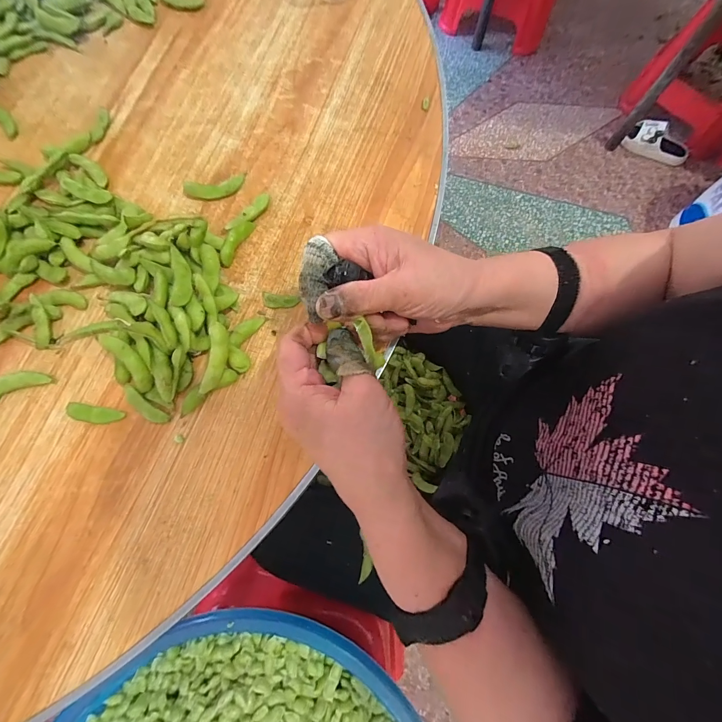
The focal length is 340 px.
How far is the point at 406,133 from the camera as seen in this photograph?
1.110ft

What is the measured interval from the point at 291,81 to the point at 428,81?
0.14 metres

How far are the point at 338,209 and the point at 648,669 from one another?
41.2cm

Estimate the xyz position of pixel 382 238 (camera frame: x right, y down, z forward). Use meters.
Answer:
(0.014, -0.079, 0.220)

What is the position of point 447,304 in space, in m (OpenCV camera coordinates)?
(0.056, -0.037, 0.221)

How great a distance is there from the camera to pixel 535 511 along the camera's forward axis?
24.6 cm

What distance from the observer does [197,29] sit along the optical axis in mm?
368

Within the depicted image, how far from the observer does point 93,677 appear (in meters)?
0.23

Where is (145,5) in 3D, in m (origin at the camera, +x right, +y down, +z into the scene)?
(-0.234, -0.386, 0.371)

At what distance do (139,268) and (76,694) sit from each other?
299 mm

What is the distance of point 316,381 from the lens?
21.6 centimetres

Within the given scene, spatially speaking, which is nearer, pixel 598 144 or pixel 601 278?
pixel 601 278

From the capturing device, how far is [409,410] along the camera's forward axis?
0.49 m

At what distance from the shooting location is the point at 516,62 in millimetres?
1267

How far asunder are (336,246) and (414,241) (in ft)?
0.17

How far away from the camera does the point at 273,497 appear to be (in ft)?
0.84

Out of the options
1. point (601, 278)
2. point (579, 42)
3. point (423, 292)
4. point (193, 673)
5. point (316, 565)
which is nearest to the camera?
point (423, 292)

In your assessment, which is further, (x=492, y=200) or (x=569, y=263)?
(x=492, y=200)

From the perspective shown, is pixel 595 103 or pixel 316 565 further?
pixel 595 103

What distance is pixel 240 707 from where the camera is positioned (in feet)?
1.01

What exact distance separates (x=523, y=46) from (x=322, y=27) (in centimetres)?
139.9

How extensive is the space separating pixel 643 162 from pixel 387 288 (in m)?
1.48

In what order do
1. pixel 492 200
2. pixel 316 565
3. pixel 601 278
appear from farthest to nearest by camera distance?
1. pixel 492 200
2. pixel 316 565
3. pixel 601 278
